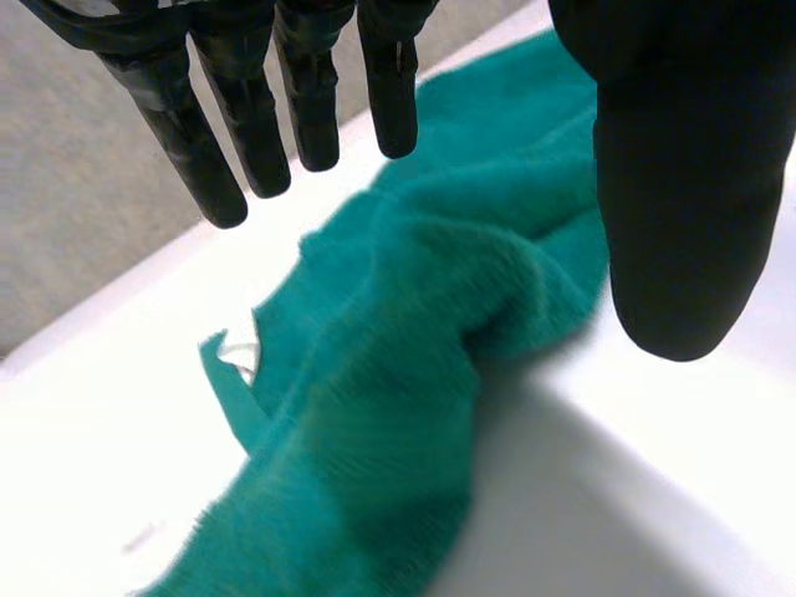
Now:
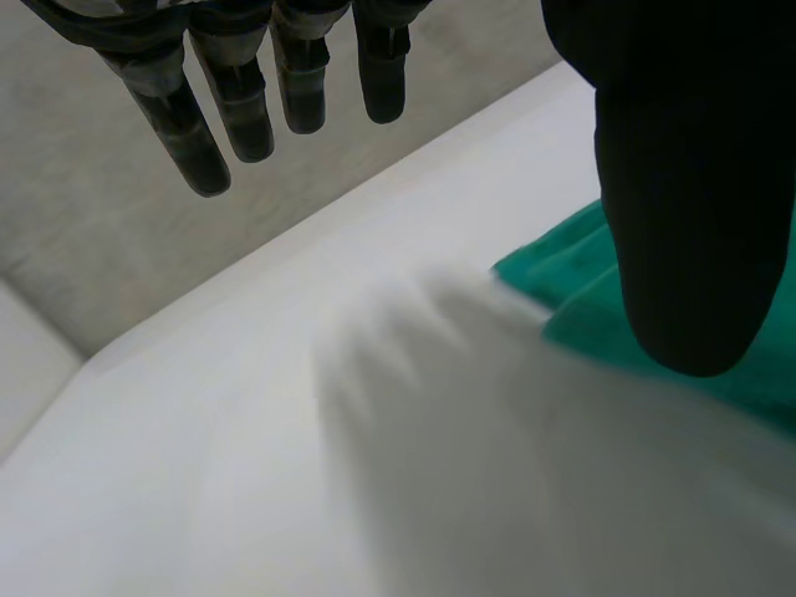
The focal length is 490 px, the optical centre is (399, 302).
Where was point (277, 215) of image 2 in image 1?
[146, 201]
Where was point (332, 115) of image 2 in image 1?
hidden
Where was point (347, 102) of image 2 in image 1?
[207, 104]
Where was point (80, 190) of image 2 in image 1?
out of view
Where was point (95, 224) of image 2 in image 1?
out of view
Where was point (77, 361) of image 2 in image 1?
out of view
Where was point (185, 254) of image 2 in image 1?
[56, 236]
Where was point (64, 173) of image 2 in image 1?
out of view
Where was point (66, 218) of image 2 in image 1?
out of view
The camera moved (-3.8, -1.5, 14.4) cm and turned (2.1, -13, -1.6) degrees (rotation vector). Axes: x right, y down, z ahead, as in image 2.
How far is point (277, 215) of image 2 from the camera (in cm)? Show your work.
In image 1: (146, 201)
Lens distortion: small
Corrected for the turn = (146, 201) rotated by (-2.1, 13, 1.6) degrees = (278, 222)
Parallax in y = 222 − 215 = 7 px, too small to triangulate
Depth ≈ 62.4 cm
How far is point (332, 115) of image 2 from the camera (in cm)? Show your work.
In image 1: hidden, so can't triangulate
Depth ≈ 59.6 cm
